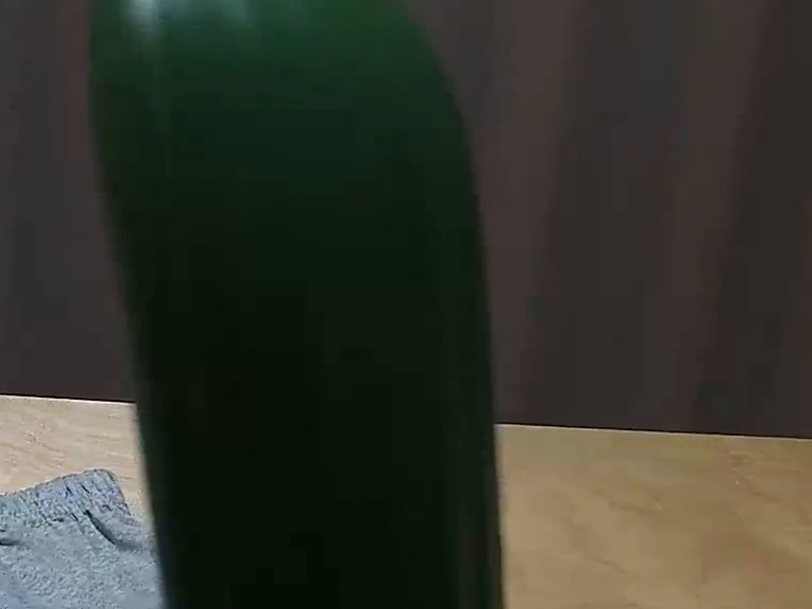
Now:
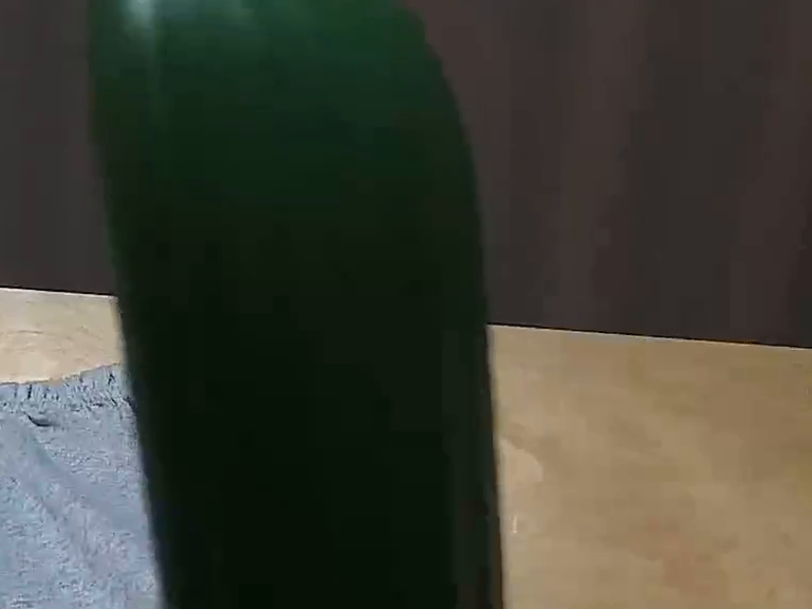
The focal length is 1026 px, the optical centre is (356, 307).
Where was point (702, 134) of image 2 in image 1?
[614, 207]
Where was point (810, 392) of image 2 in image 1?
[741, 483]
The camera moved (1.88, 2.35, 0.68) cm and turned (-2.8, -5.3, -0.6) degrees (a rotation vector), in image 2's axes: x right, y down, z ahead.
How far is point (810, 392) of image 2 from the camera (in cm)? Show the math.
Same point in image 1: (741, 483)
Lens distortion: too large to triangulate
Depth by eye: about 44.3 cm
